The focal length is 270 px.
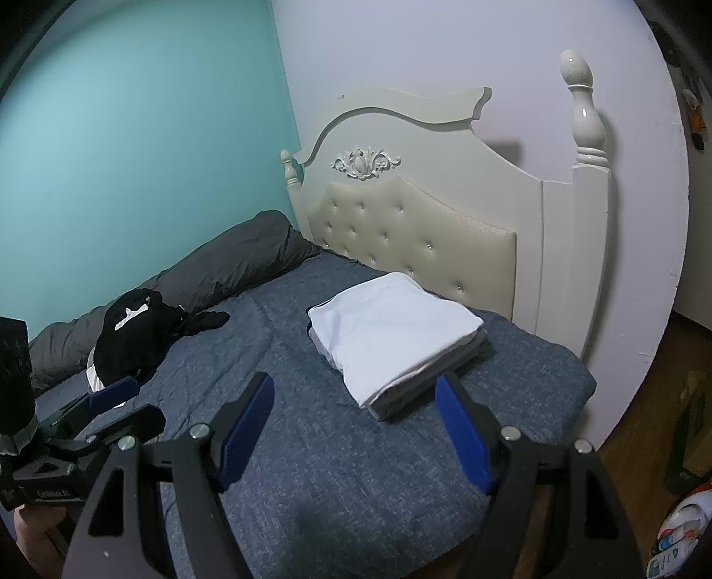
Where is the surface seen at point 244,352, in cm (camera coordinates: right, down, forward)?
(-33.5, 14.9, 76.7)

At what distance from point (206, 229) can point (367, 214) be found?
92.9cm

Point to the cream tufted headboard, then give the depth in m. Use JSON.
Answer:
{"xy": [418, 240], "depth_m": 0.735}

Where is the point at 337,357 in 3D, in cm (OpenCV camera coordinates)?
(-3.2, 9.7, 48.0)

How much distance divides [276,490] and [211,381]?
0.42 meters

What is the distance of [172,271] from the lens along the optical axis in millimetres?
1097

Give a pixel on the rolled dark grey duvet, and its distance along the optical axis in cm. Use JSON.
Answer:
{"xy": [232, 262], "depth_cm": 111.2}

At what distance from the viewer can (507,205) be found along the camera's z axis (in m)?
0.47

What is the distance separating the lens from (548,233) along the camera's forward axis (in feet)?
1.35

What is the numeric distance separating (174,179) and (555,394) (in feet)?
5.54

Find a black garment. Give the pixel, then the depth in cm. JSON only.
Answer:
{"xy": [134, 334], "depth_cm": 77.2}

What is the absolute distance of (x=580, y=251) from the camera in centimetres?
35.6

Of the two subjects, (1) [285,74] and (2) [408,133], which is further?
(1) [285,74]

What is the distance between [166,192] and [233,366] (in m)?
1.06

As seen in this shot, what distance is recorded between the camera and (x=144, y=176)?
987 mm

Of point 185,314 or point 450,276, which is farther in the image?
point 185,314

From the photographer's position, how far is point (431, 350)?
40.8cm

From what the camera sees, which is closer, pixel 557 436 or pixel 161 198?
pixel 557 436

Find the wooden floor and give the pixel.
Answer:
[641,401]

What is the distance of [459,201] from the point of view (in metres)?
0.57

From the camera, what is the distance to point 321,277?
3.544 ft

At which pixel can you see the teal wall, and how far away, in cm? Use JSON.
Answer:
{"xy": [147, 156], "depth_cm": 95.1}
